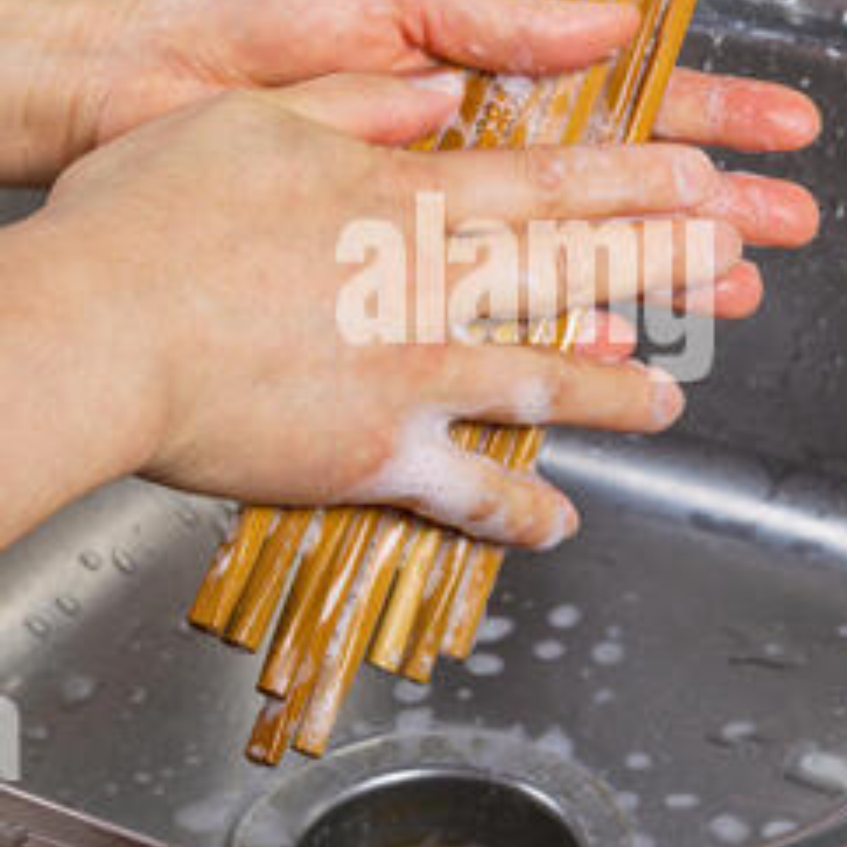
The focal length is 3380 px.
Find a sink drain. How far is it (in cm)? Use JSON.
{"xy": [439, 820], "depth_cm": 97.1}
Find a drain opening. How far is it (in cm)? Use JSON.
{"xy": [442, 838], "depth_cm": 97.0}
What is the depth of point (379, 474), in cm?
77.1
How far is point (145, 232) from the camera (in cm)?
72.6
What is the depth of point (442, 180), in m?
0.766
